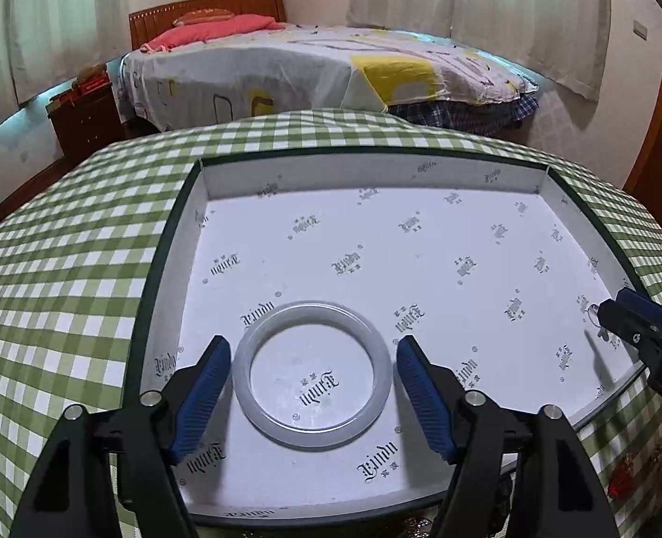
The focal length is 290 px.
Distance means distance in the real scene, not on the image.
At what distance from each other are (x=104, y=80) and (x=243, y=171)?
6.264 feet

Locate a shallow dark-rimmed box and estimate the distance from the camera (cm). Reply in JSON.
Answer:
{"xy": [160, 265], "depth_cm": 12.4}

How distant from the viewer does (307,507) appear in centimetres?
8.4

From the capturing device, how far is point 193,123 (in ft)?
2.528

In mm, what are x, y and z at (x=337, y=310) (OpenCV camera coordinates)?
(3, 20, 141)

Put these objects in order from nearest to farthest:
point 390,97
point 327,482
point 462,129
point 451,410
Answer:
point 451,410, point 327,482, point 390,97, point 462,129

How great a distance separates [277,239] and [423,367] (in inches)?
4.78

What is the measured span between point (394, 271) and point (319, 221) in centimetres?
6.1

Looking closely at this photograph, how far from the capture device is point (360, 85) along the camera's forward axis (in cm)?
35.7

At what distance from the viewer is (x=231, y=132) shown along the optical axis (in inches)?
11.18

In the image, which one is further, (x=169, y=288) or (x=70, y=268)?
(x=70, y=268)

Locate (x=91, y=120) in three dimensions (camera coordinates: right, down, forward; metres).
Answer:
(-1.455, -0.921, 1.143)

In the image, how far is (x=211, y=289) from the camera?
0.500 ft

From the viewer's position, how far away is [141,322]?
0.330 feet

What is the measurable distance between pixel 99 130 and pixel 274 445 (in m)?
2.044

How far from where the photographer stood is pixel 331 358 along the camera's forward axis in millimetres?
130

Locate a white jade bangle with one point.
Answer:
[313, 374]

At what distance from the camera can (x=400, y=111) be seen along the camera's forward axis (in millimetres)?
442

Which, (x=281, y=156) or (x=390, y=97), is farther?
(x=390, y=97)
